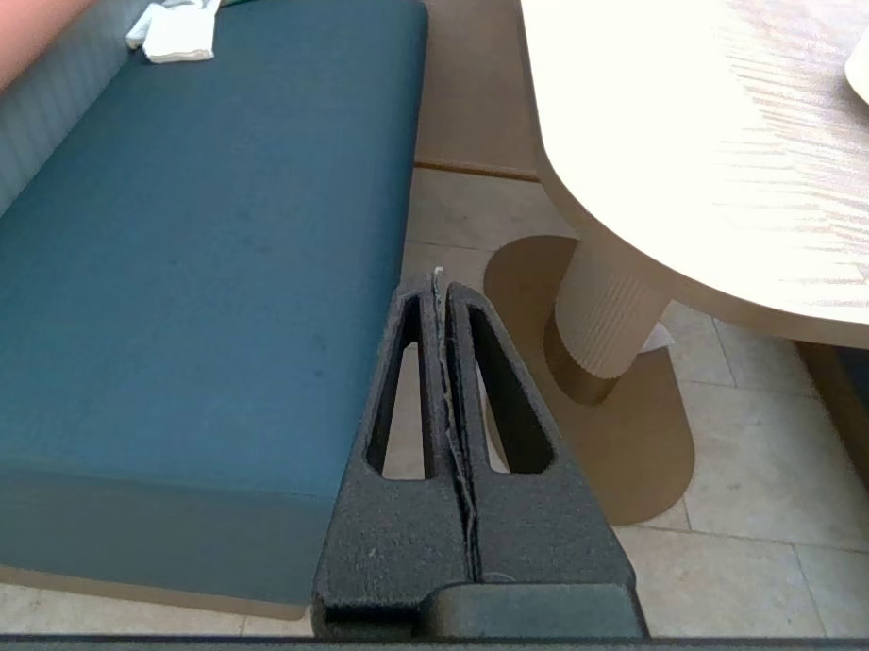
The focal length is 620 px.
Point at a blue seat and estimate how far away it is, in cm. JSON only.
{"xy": [99, 421], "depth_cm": 60.6}
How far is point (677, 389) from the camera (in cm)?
121.2
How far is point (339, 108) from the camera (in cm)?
101.7
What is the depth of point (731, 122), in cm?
48.8
